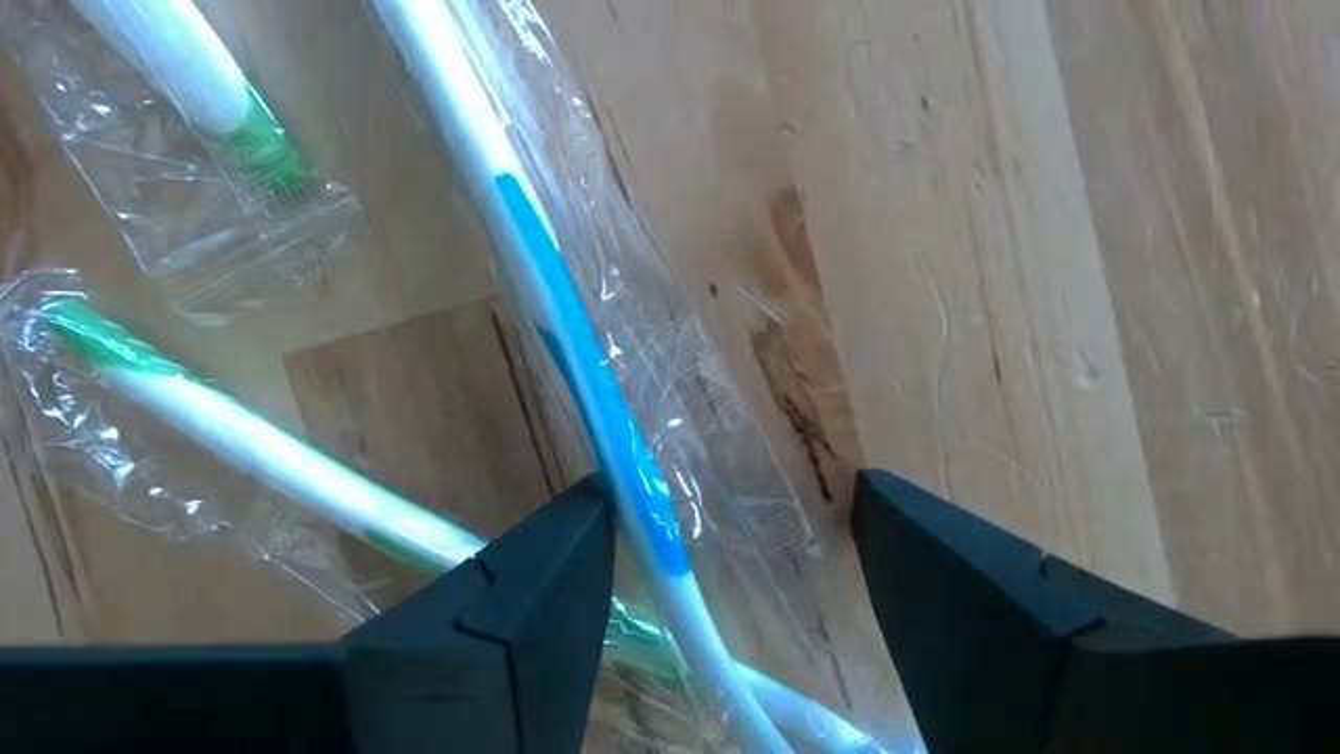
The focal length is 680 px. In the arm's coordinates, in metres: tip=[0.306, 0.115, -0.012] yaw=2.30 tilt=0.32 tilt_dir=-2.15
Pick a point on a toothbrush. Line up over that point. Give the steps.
Toothbrush: pixel (160, 34)
Where the gripper would land: (749, 491)
Offset right in the picture ≈ -0.088 m
Offset up in the picture ≈ 0.069 m
Picture right, in the arm's axes = (cos(yaw), sin(yaw)) = (cos(2.30), sin(2.30)) = (-0.666, 0.746)
Picture up, in the arm's axes = (-sin(yaw), cos(yaw)) = (-0.746, -0.666)
Move = offset right * picture right + offset up * picture up = -0.088 * (-0.666, 0.746) + 0.069 * (-0.746, -0.666) = (0.007, -0.112) m
New position = tip + move = (0.306, 0.115) + (0.007, -0.112) = (0.313, 0.003) m
Distance to move = sqrt(0.007^2 + (-0.112)^2) = 0.112 m
Lined up before moving (within 0.02 m)? 0.112 >= 0.02, so no
